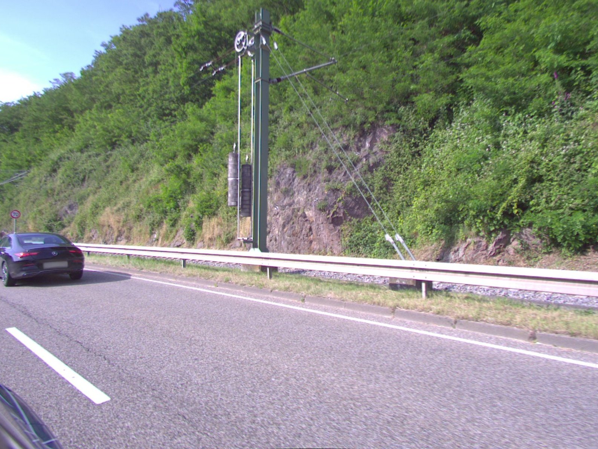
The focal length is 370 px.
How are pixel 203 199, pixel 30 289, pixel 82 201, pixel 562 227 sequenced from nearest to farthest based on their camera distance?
pixel 30 289 → pixel 562 227 → pixel 203 199 → pixel 82 201

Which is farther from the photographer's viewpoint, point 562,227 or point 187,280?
point 562,227

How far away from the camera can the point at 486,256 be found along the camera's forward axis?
12.9 m

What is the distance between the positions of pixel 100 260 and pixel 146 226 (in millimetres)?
23626

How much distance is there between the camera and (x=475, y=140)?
15564 millimetres

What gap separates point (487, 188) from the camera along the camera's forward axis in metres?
12.8

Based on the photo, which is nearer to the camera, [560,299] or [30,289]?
[560,299]

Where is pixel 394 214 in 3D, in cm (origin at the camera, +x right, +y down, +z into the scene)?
(452, -44, 1735)

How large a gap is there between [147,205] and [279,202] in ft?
50.0

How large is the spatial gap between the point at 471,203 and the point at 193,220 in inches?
737

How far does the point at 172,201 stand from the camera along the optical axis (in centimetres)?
2961

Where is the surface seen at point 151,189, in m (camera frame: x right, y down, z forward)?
(-13.05, -2.99, 33.65)

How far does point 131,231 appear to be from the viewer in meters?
34.6

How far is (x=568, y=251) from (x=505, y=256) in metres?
1.81

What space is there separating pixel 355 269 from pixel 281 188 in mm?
14661

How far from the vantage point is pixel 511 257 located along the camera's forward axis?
1249cm

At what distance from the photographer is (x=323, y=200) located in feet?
62.1

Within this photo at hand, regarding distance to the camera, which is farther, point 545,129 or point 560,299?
point 545,129

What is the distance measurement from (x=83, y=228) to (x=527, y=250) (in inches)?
1677

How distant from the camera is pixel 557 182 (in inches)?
462

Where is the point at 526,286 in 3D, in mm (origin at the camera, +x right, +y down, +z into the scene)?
(3196, 848, 5097)

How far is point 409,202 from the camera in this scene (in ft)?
56.1

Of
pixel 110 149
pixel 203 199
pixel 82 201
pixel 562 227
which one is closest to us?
pixel 562 227
